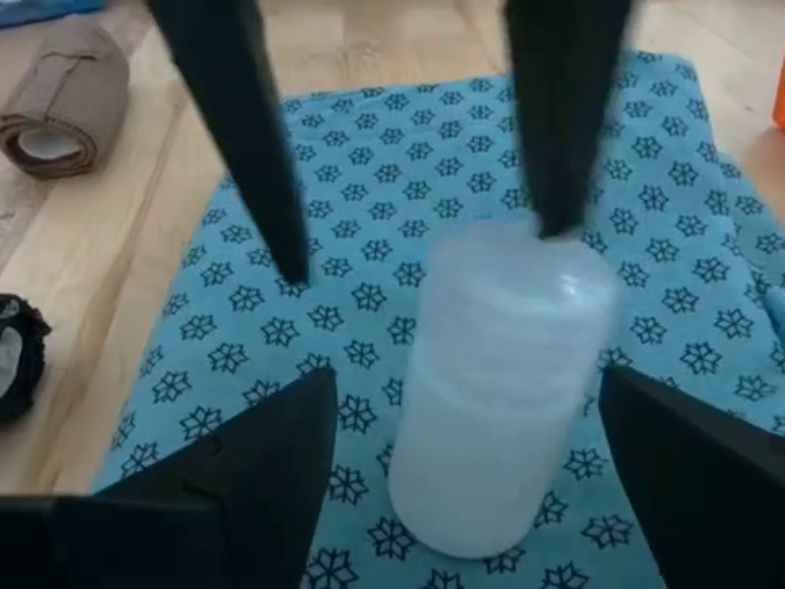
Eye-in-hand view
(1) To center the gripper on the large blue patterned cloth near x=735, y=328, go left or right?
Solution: right
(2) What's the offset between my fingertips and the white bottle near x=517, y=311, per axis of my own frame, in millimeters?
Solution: 4 mm to the right, 27 mm up and 24 mm back to get there.
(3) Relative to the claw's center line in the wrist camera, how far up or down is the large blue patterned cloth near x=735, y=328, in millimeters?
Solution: Go 7 mm up.
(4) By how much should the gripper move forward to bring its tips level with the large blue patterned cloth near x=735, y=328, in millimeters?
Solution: It's 17 mm.
